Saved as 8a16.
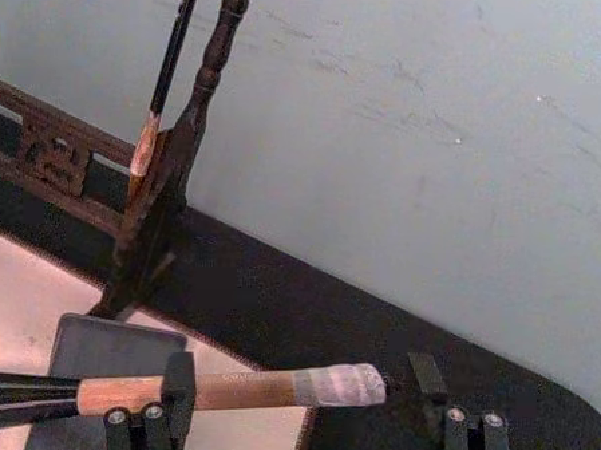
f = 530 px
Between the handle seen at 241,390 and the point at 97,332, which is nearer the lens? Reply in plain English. The closer one is the handle seen at 241,390.
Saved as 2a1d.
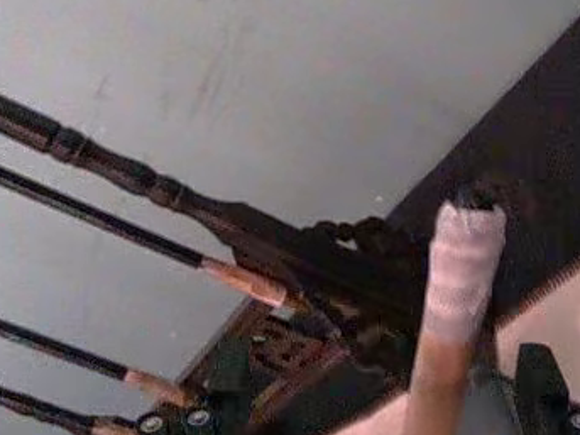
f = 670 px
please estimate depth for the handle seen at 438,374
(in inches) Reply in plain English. Somewhere near 6 inches.
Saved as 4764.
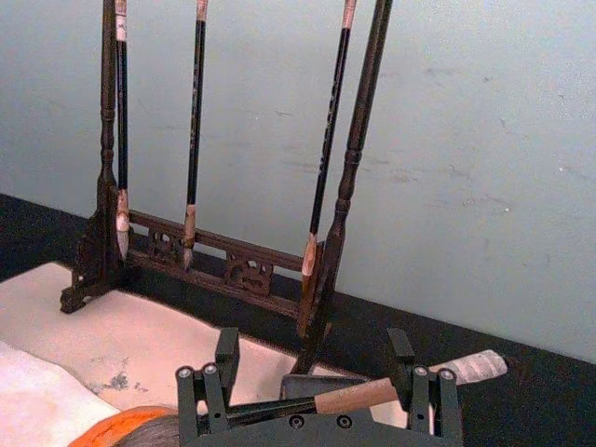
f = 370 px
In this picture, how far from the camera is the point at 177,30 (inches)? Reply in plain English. Roughly 19 inches from the viewpoint.
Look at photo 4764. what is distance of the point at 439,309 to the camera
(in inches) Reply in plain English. I'd say 18 inches.
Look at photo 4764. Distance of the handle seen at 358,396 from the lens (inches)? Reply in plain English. Approximately 9 inches.
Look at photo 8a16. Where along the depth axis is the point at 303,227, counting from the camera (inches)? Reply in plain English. Looks like 19 inches.
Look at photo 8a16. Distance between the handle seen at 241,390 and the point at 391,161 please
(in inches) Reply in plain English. I get 11 inches.
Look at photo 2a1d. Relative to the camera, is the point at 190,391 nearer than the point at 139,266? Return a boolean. true
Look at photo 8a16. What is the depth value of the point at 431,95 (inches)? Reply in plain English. The point at 431,95 sits about 16 inches away.
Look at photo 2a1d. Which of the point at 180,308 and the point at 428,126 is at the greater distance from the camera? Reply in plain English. The point at 180,308 is deeper.
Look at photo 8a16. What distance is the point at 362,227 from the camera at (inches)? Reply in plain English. The camera is 18 inches from the point at 362,227.
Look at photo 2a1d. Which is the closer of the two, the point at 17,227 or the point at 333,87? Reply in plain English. The point at 333,87 is nearer the lens.
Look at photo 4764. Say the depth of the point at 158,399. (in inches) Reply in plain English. Close to 12 inches.
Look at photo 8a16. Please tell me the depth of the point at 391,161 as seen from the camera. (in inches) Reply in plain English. Somewhere near 17 inches.
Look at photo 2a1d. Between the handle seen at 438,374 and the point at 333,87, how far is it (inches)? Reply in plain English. About 11 inches, straight-line.
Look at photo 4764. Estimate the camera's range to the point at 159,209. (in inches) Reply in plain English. The depth is 23 inches.
